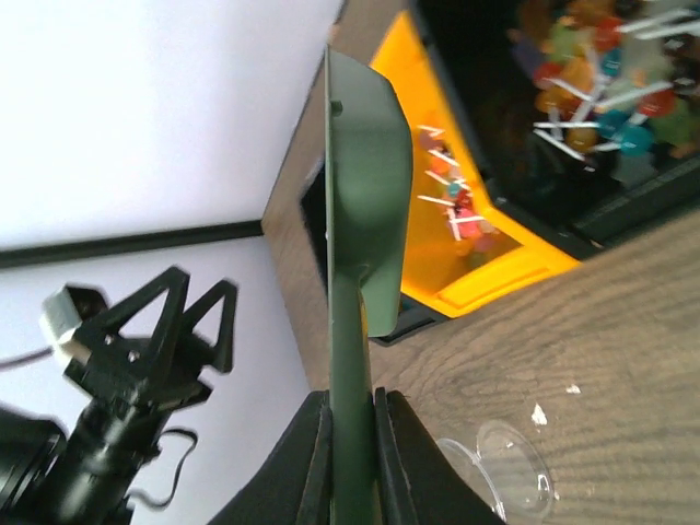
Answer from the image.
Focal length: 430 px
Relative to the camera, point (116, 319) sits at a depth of 28.8 cm.
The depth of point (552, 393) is 30.2 cm.
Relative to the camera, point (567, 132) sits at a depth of 24.1 cm.
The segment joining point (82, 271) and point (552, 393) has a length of 78.4 cm.
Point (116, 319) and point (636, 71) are 33.6 cm apart.
